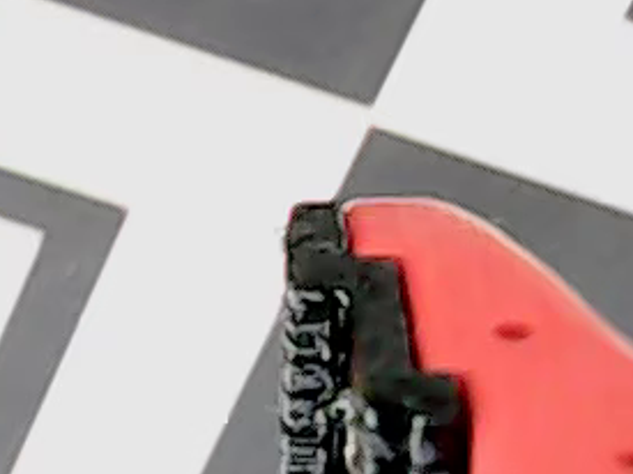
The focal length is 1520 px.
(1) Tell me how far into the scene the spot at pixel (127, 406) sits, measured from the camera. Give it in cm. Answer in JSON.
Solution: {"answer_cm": 10.4}
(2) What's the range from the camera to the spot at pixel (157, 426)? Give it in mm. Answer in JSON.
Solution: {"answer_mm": 104}
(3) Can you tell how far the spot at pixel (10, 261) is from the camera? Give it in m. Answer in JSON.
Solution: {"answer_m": 0.098}
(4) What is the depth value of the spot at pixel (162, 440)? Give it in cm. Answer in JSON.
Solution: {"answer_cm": 10.5}
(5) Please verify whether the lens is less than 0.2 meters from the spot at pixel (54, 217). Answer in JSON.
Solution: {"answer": true}
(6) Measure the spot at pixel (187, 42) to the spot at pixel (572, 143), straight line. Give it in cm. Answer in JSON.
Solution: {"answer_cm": 2.5}
